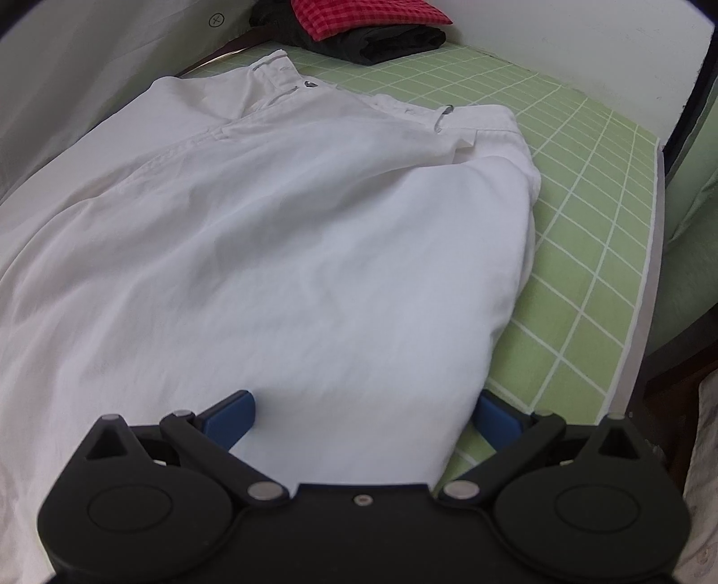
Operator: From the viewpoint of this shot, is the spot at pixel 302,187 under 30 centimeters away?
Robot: yes
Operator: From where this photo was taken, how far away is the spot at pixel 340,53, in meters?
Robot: around 0.347 meters
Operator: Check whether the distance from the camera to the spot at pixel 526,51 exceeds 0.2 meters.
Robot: yes
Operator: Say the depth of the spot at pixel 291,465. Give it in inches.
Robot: around 5.1 inches
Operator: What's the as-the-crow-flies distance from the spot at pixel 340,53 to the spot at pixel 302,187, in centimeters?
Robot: around 32.3 centimeters
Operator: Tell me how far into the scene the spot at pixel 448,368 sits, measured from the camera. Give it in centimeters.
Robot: around 14.1 centimeters
